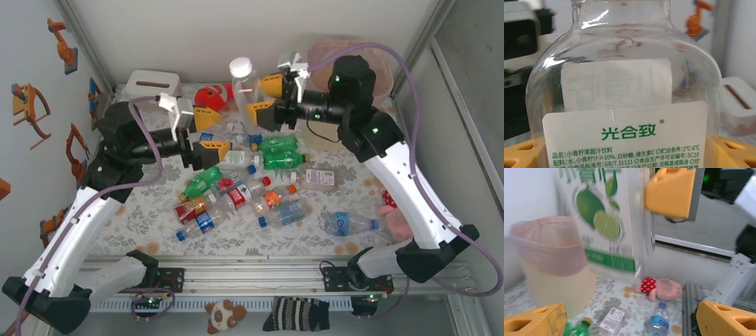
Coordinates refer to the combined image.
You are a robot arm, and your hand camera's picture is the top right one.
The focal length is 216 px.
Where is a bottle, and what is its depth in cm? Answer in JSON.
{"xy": [623, 101], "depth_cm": 6.8}
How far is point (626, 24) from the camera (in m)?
0.07
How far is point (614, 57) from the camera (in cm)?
6.7
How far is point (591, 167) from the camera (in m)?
0.07
